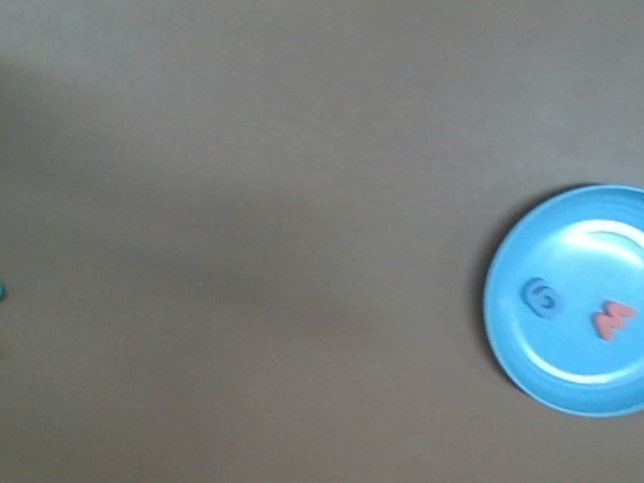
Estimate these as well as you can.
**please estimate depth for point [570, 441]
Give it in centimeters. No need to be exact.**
53

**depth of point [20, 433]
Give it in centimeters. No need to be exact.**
60

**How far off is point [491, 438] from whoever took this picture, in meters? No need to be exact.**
0.54

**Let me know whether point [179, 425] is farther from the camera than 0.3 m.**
yes

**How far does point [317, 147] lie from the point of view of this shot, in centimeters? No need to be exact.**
54

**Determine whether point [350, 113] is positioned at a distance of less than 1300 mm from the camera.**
yes

